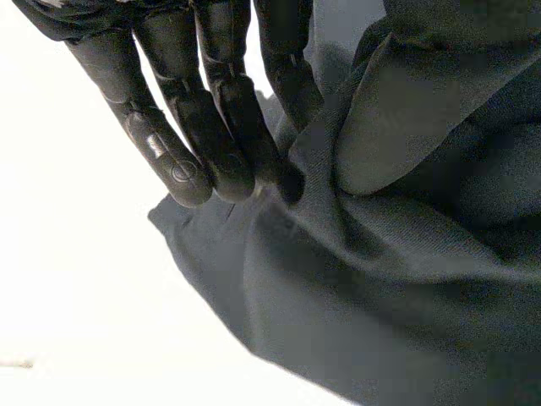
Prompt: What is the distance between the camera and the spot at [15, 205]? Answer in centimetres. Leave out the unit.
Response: 55.4

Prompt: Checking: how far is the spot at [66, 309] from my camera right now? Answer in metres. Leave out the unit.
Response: 0.593

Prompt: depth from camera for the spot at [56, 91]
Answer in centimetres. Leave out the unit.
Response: 55.3

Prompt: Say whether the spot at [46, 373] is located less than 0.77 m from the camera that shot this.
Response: yes

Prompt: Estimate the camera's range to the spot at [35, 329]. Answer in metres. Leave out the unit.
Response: 0.613

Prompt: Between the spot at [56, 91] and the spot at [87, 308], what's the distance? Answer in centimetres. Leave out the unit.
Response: 37.0

